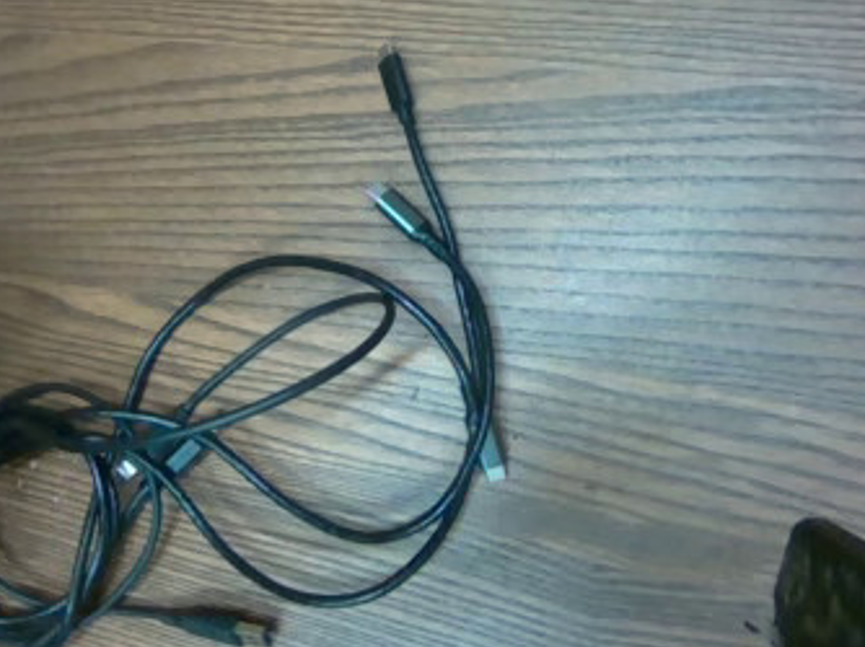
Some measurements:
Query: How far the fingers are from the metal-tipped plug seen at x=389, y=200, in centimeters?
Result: 26
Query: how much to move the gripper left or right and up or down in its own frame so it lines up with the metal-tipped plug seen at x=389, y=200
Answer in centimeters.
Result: right 1, down 6
